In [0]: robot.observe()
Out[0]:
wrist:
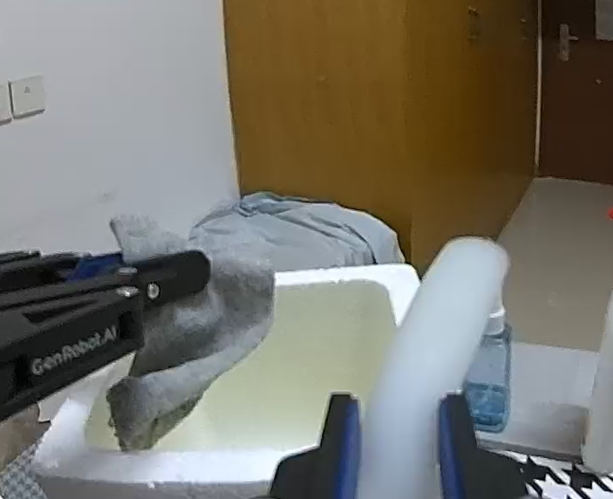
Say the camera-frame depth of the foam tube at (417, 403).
0.118 m.
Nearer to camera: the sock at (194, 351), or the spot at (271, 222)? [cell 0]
The sock at (194, 351).
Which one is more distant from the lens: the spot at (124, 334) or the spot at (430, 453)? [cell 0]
The spot at (124, 334).
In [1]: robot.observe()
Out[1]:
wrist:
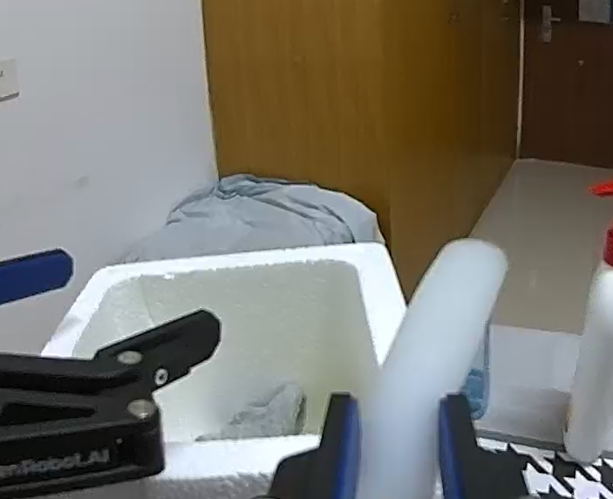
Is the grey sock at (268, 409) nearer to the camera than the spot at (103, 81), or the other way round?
The grey sock at (268, 409).
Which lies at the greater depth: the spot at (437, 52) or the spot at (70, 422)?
The spot at (437, 52).
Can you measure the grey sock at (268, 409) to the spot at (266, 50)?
1.334 m.
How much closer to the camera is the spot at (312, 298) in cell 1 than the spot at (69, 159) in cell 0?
0.867 m.
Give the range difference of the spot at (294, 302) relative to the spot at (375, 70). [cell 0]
-1.047 m.
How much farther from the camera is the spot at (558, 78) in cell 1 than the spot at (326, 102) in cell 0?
1.804 m.
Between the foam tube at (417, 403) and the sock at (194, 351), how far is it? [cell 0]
0.133 m.
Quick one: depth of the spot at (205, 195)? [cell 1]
1.659 m.
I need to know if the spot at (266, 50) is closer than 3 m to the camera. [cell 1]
Yes.
